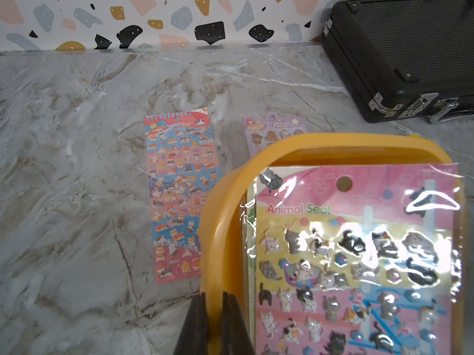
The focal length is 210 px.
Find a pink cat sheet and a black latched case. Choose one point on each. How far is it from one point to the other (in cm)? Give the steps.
Pink cat sheet: pixel (354, 284), depth ~ 12.3 cm
Black latched case: pixel (425, 56), depth ~ 30.5 cm
Gap across the image ~ 31.8 cm
Depth gap = 30.5 - 12.3 = 18.2 cm
Distance = sqrt(gap across the image**2 + depth gap**2) = sqrt(31.8**2 + 18.2**2) = 36.6 cm
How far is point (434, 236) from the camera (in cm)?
11.6
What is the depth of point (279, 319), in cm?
12.3
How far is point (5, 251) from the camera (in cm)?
22.6
